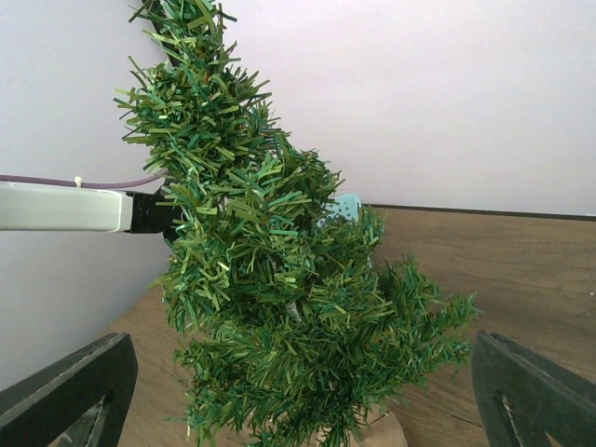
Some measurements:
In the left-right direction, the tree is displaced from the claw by 11 millimeters right.
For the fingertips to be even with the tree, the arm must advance 109 millimeters.
